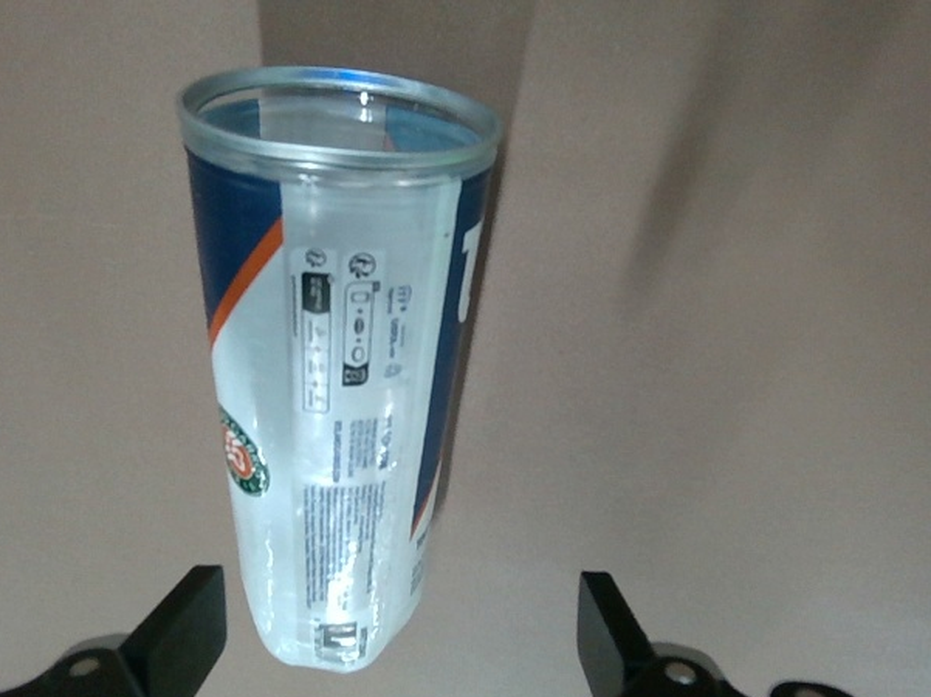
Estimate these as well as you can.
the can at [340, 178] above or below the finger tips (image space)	above
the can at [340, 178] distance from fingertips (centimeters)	11.2
